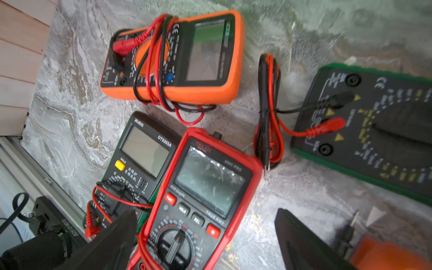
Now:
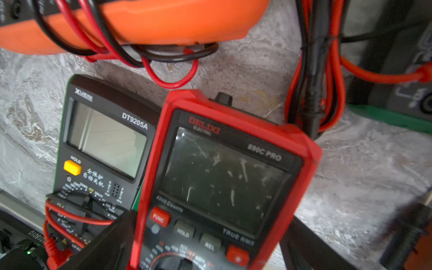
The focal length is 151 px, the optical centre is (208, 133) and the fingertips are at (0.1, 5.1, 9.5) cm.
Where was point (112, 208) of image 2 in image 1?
[137, 197]
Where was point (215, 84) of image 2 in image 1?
[214, 126]
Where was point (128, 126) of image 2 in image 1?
[159, 144]
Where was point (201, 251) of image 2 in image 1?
[191, 225]
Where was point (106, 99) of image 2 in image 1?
[150, 126]
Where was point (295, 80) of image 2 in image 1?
[257, 129]
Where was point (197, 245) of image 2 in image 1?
[189, 220]
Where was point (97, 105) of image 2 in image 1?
[144, 129]
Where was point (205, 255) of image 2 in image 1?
[193, 228]
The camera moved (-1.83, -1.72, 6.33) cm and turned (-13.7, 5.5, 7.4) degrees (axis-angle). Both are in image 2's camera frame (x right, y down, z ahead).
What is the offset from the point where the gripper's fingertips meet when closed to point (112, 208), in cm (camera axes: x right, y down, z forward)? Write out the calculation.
Match in image 1: (137, 197)
Lens distortion: small
Without the rotation = (137, 197) rotated by (13.7, -5.5, -7.4) degrees = (131, 169)
Parallax in y = 169 − 208 = -39 px
Pixels from centre = 169 − 133 = 36 px
Depth = (focal length × move down − pixels from centre × move ahead) ÷ parallax = (151 × (-1.72) − 36 × 6.33) ÷ (-39) = (-259.72 − 227.88) ÷ (-39) = -487.6 ÷ (-39) = 12.5 cm
Right of the camera ≈ -7.9 cm
Down from the camera ≈ 5.8 cm
From the fingertips = (right, down, depth) − fingertips = (-7.9, 5.8, 12.5) − (0.1, 5.1, 9.5) = (-8.0, 0.7, 3.0) cm
Would closing now pinch that exact spot? no
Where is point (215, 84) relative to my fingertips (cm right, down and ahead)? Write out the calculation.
Match in image 1: (214, 126)
Lens distortion: small
Without the rotation = (214, 126) rotated by (13.7, -5.5, -7.4) degrees = (196, 89)
Parallax in x = 196 − 215 = -19 px
Pixels from centre = 196 − 208 = -12 px
Depth = (focal length × move right − pixels from centre × move ahead) ÷ parallax = (151 × (-1.83) − (-12) × 6.33) ÷ (-19) = (-276.33 − (-75.96)) ÷ (-19) = -200.37 ÷ (-19) = 10.5 cm
Right of the camera ≈ 0.5 cm
Down from the camera ≈ -3.2 cm
From the fingertips = (right, down, depth) − fingertips = (0.5, -3.2, 10.5) − (0.1, 5.1, 9.5) = (0.4, -8.3, 1.0) cm
Would closing now pinch that exact spot? no
